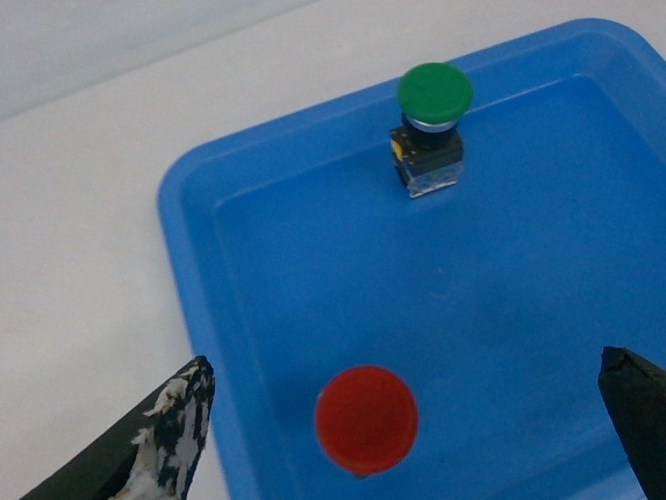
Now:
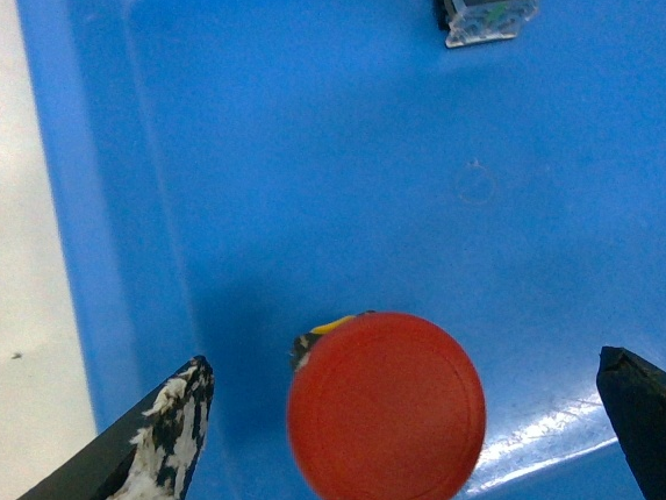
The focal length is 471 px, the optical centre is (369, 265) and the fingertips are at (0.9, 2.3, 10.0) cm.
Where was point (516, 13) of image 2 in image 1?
[450, 171]
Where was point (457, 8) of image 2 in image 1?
[409, 177]
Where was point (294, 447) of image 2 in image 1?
[320, 439]
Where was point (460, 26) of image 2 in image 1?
[415, 186]
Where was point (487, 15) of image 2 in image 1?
[431, 176]
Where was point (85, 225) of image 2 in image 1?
[206, 341]
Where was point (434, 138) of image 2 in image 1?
[409, 257]
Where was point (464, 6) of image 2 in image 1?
[412, 177]
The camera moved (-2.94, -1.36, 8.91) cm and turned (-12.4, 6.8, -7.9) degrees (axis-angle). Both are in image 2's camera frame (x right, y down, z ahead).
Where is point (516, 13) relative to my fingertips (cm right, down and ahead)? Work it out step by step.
Same point in image 1: (450, 171)
Lens distortion: small
With the camera's turn undone = (450, 171) rotated by (12.4, -6.8, 7.9) degrees = (417, 70)
Disparity in x = 417 - 516 = -99 px
Pixels from centre = 417 - 369 = 48 px
Depth = (focal length * move right - pixels from centre * move ahead) / disparity = (471 * (-2.94) - 48 * 8.91) / (-99) = (-1384.74 - 427.68) / (-99) = -1812.42 / (-99) = 18.3 cm
Right of the camera = (x - centre x) * depth / focal length = (516 - 369) * 18.3 / 471 = 5.7 cm
Down from the camera = (y - centre y) * depth / focal length = (13 - 265) * 18.3 / 471 = -9.8 cm
From the fingertips = (right, down, depth) - fingertips = (5.7, -9.8, 18.3) - (0.9, 2.3, 10.0) = (4.8, -12.1, 8.3) cm
Would the fingertips close on that exact spot? no
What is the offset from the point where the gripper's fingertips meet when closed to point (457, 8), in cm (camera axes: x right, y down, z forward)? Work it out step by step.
Same point in image 1: (409, 177)
Lens distortion: small
With the camera's turn undone = (409, 177) rotated by (12.4, -6.8, 7.9) degrees = (374, 69)
Disparity in x = 374 - 457 = -83 px
Pixels from centre = 374 - 369 = 5 px
Depth = (focal length * move right - pixels from centre * move ahead) / disparity = (471 * (-2.94) - 5 * 8.91) / (-83) = (-1384.74 - 44.55) / (-83) = -1429.29 / (-83) = 17.2 cm
Right of the camera = (x - centre x) * depth / focal length = (457 - 369) * 17.2 / 471 = 3.2 cm
Down from the camera = (y - centre y) * depth / focal length = (8 - 265) * 17.2 / 471 = -9.4 cm
From the fingertips = (right, down, depth) - fingertips = (3.2, -9.4, 17.2) - (0.9, 2.3, 10.0) = (2.3, -11.7, 7.2) cm
Would the fingertips close on that exact spot? no
